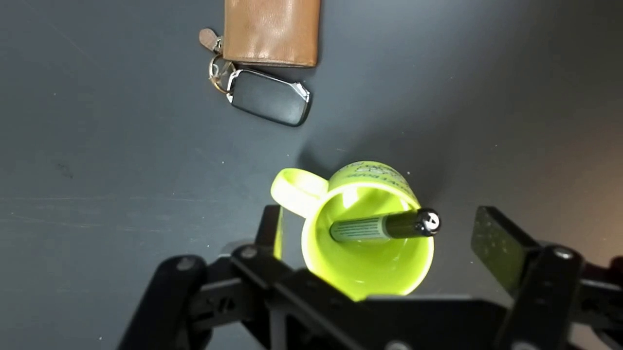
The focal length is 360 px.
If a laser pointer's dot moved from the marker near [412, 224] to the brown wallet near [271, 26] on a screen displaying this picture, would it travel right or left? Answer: Left.
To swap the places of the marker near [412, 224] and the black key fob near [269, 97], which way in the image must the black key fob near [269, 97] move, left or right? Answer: Right.
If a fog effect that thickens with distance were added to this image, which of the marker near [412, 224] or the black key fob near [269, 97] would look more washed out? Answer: The black key fob.
